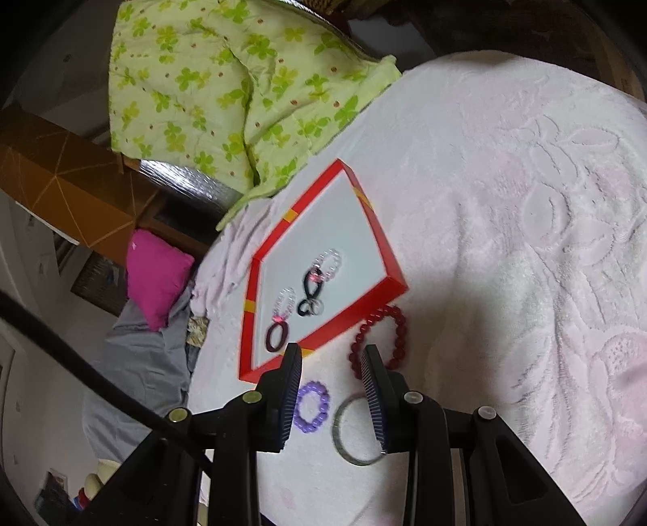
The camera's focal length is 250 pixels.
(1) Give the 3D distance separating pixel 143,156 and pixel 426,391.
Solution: about 48.0 inches
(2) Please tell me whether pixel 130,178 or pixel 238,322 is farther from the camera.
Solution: pixel 130,178
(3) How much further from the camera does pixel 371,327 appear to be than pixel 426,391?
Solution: about 2.6 inches
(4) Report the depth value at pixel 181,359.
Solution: about 29.4 inches
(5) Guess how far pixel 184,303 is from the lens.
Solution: about 33.3 inches
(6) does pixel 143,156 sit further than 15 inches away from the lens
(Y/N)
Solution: Y
